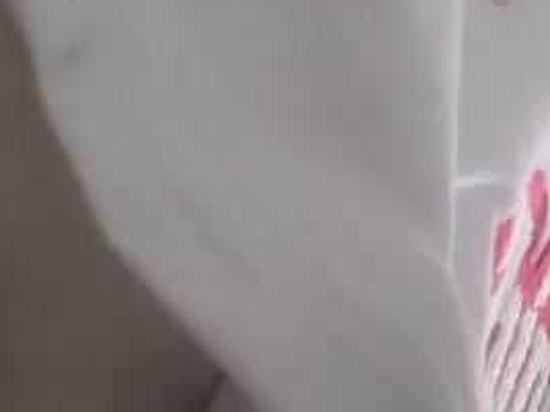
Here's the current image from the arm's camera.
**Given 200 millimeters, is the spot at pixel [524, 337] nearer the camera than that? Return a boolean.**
False

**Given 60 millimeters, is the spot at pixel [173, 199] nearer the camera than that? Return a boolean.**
False

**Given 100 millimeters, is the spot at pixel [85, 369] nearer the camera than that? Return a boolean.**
False

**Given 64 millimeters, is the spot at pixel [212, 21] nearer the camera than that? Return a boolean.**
False

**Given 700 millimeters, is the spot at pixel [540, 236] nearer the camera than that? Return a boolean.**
True

